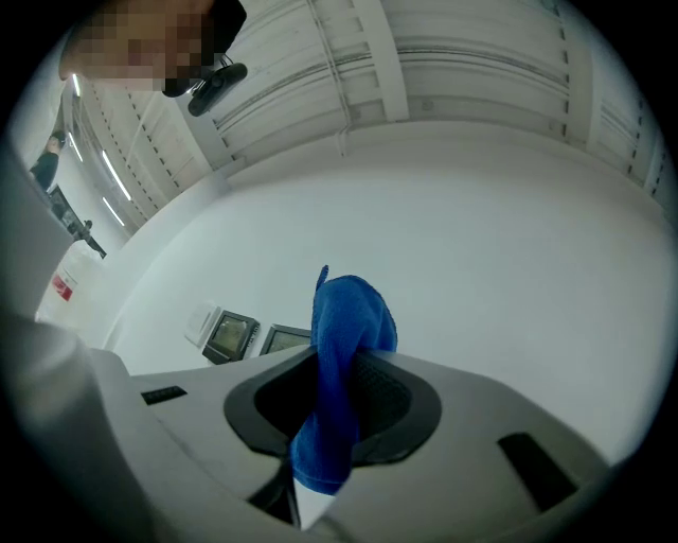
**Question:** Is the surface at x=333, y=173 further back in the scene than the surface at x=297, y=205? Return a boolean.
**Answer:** true

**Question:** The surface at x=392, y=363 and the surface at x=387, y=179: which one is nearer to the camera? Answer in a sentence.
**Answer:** It looks like the surface at x=392, y=363 is nearer.

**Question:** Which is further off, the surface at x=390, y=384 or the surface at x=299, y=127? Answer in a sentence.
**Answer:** The surface at x=299, y=127 is the more distant one.

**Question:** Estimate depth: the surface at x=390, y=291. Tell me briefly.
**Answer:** Roughly 199mm from the viewpoint.

